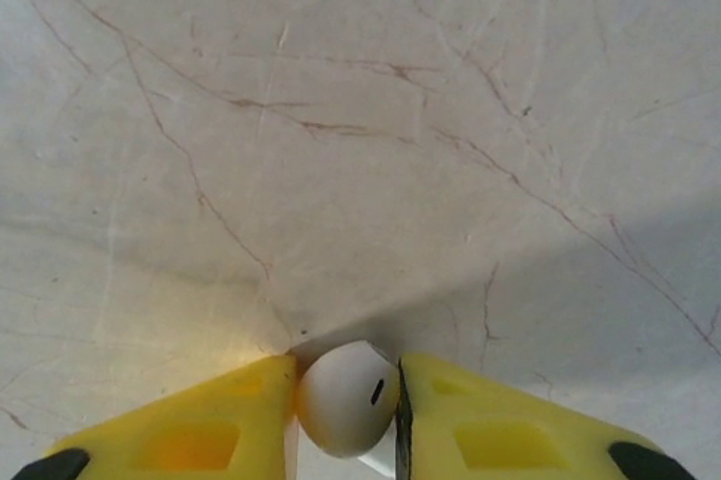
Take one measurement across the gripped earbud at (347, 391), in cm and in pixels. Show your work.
Actual size ≈ 1.8 cm
Edges: (344, 458), (350, 343)
Size in the image = sqrt((350 - 344)^2 + (458 - 343)^2) = 115 px
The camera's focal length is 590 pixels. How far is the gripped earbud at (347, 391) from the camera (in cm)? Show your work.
Distance from the camera = focal length * actual size / size in the image = 590 * 1.8 / 115 = 9.2 cm
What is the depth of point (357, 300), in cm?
8.5
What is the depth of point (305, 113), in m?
0.068
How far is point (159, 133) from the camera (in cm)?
6.7
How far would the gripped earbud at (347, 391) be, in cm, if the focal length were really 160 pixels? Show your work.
Distance from the camera = focal length * actual size / size in the image = 160 * 1.8 / 115 = 2.5 cm
